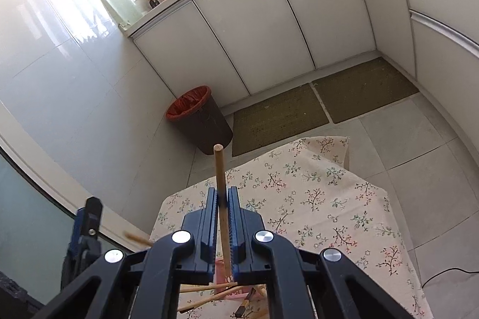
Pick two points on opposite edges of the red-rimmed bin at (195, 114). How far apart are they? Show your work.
Real size: about 21.9 cm
Edge pixels: (182, 132), (220, 111)
Size in the image = sqrt((220 - 182)^2 + (132 - 111)^2) = 43 px
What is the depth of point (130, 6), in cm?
106.0
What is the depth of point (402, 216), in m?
0.464
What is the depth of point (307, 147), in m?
0.524
